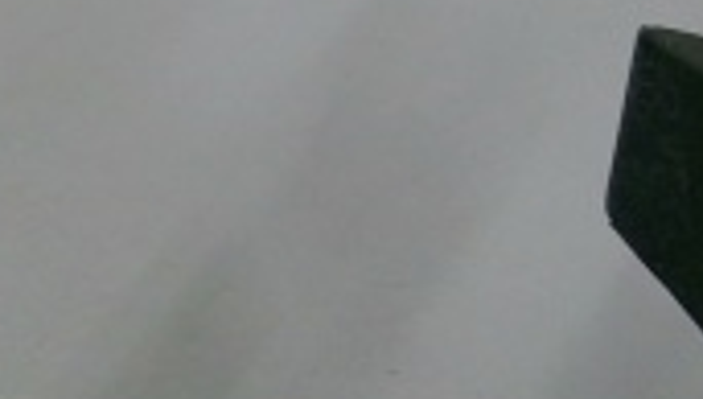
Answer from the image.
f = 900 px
The spot at 639,347 sits 6.5 inches from the camera.
From where the picture was taken, the spot at 252,248 is about 6.6 inches away.
Looking at the spot at 700,80 and the spot at 557,232, the camera sits closer to the spot at 700,80.
A straight line from the spot at 557,232 to the spot at 639,347 would be 0.9 inches long.
From where the picture was taken, the spot at 293,67 is about 7.0 inches away.
The distance from the camera to the spot at 6,154 is 6.8 inches.
The distance from the camera to the spot at 298,39 is 7.0 inches.
